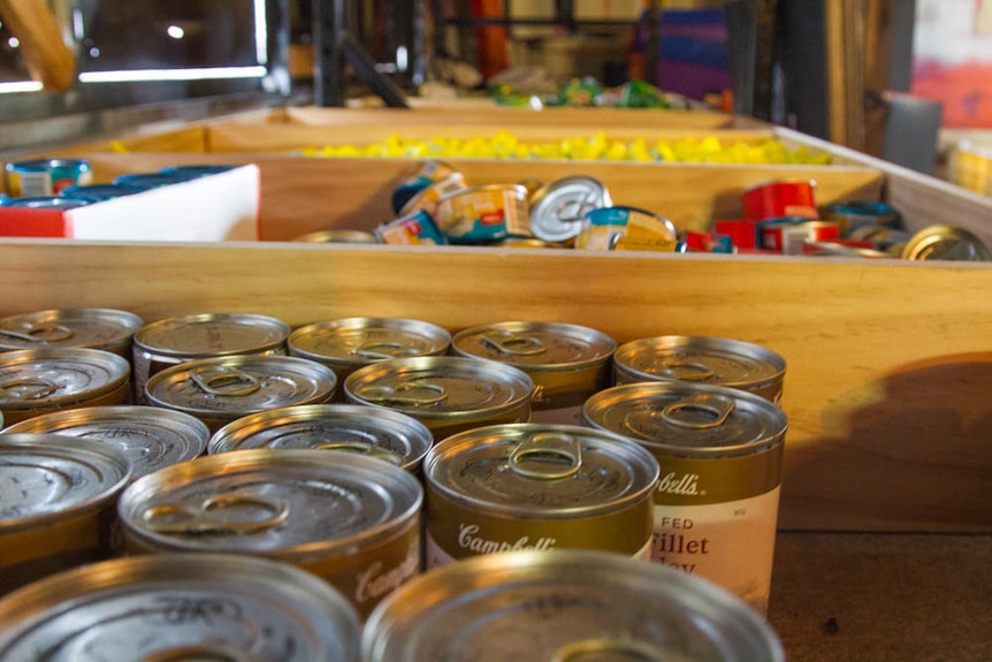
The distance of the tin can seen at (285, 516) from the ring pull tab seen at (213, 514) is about 0.7 inches.
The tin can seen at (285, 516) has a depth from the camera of 14.8 inches.
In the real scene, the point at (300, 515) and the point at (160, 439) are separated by 2.9 inches, point to point.
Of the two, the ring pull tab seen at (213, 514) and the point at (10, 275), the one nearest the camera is the ring pull tab seen at (213, 514).
